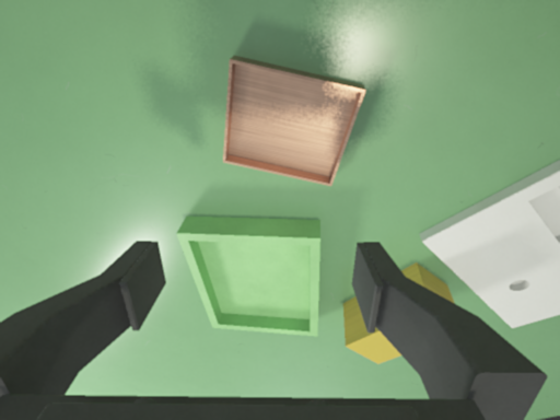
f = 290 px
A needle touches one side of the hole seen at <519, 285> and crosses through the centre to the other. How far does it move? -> 0.014 m
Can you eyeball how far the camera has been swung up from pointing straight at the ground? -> 39 degrees
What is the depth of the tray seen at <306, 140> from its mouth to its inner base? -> 0.008 m
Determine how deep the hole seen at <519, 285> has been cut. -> 0.006 m
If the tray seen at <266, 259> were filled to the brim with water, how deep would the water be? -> 0.013 m
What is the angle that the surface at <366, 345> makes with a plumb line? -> 90 degrees
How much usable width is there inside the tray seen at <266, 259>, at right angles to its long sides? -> 0.092 m
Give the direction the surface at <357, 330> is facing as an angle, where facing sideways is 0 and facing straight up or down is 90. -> 0 degrees
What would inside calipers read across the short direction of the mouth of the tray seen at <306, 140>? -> 0.058 m
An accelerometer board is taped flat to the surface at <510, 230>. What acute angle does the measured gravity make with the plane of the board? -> 90 degrees
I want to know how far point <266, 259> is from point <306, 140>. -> 0.109 m
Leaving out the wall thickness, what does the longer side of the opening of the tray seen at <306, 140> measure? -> 0.068 m
